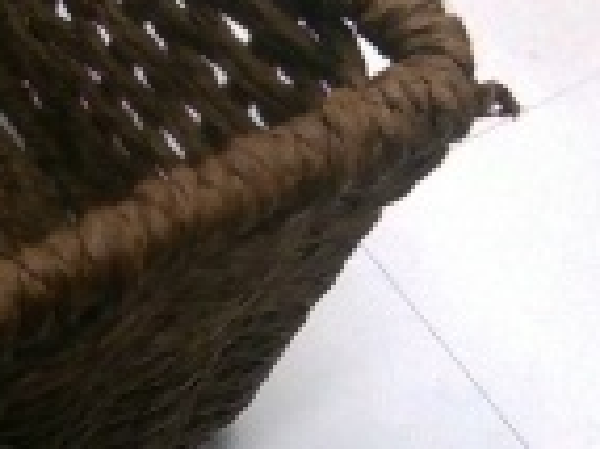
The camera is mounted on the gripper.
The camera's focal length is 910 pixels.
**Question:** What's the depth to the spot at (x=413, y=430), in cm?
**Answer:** 22.5 cm

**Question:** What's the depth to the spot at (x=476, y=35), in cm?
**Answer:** 31.0 cm

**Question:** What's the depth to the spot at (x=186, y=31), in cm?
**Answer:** 15.6 cm

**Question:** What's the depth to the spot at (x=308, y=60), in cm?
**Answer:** 13.6 cm

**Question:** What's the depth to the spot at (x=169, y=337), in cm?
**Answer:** 12.7 cm

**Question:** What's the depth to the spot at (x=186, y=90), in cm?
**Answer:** 16.1 cm

